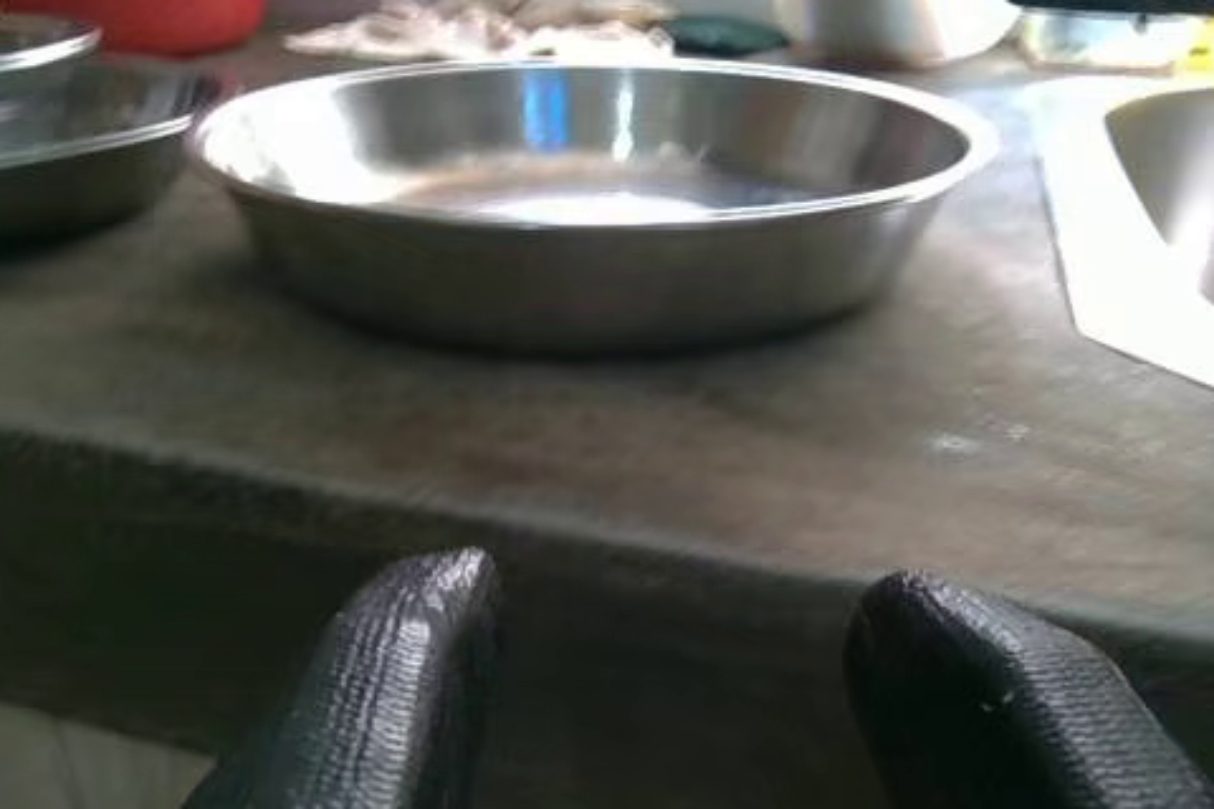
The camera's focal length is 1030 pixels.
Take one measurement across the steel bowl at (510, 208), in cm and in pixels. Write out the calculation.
Actual size ~ 13.8 cm
Edges: (242, 211), (937, 204)
Size in the image = sqrt((937 - 242)**2 + (211 - 204)**2) = 695 px
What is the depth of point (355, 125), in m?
0.287
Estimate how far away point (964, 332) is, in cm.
22.8
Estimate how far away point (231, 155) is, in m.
0.247
